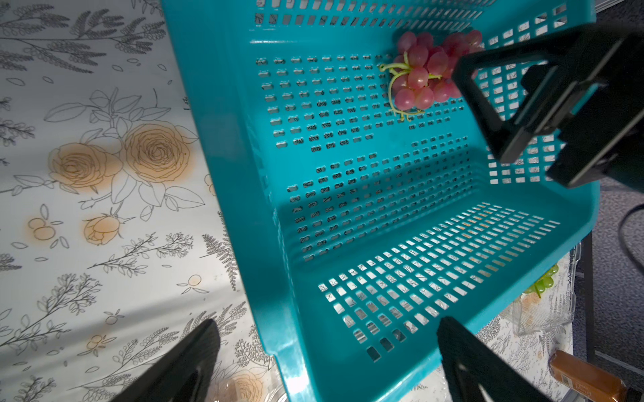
(1) How far should you strafe to line up with the teal basket located at (x=387, y=230)?
A: left 69 millimeters B: right 69 millimeters
Solution: B
(2) What is the remaining forward travel for the fingers to reach the teal basket located at (x=387, y=230)?
A: 415 millimeters B: 246 millimeters C: 86 millimeters D: 145 millimeters
Solution: D
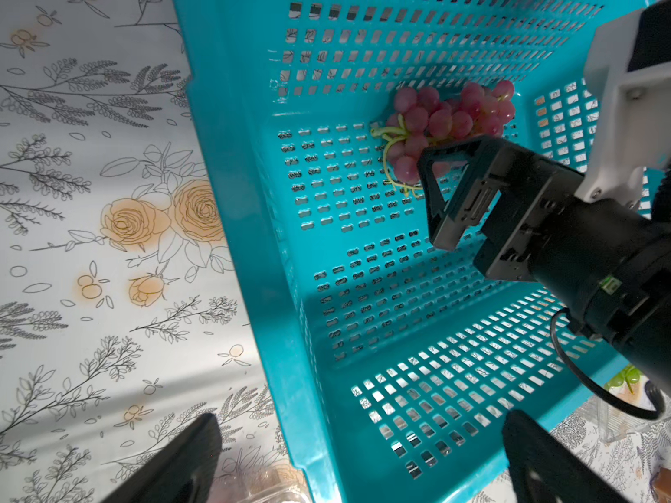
(3) How far should you strafe to line up with the teal basket located at (x=404, y=349)?
A: right 38 millimeters B: left 38 millimeters
Solution: A
(4) What is the remaining forward travel for the fingers to reach the teal basket located at (x=404, y=349)?
A: 75 millimeters B: 122 millimeters
Solution: B
